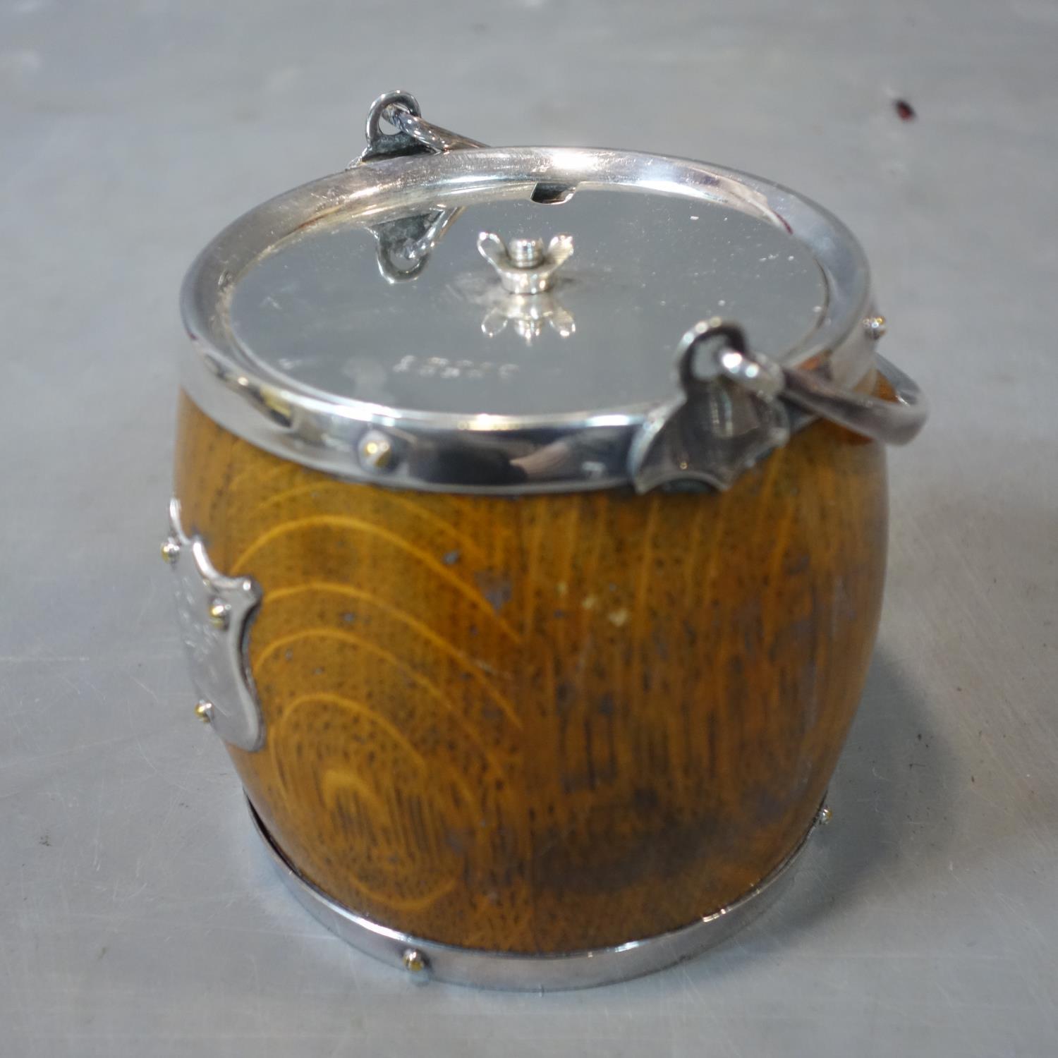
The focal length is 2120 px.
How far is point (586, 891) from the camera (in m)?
0.43
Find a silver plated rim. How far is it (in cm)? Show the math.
Pixel: (451, 433)
Edges: (186, 364), (863, 269)
Apparent span = √((863 − 186)² + (364 − 269)²) = 684 px
Physical span ≈ 13.2 cm
Depth = focal length × physical span / apparent span = 2120 × 13.2 / 684 = 40.9 cm
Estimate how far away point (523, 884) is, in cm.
42.3
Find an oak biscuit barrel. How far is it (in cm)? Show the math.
Pixel: (531, 544)
Edges: (525, 150), (537, 982)
Apparent span = √((537 − 525)² + (982 − 150)²) = 832 px
Physical span ≈ 16.1 cm
Depth = focal length × physical span / apparent span = 2120 × 16.1 / 832 = 41.0 cm
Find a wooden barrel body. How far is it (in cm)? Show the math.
Pixel: (546, 683)
Edges: (260, 689), (863, 678)
Apparent span = √((863 − 260)² + (689 − 678)²) = 603 px
Physical span ≈ 11.6 cm
Depth = focal length × physical span / apparent span = 2120 × 11.6 / 603 = 40.8 cm
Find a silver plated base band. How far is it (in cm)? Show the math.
Pixel: (530, 965)
Edges: (302, 906), (759, 914)
Apparent span = √((759 − 302)² + (914 − 906)²) = 457 px
Physical span ≈ 9.7 cm
Depth = focal length × physical span / apparent span = 2120 × 9.7 / 457 = 45.0 cm
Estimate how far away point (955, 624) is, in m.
0.56
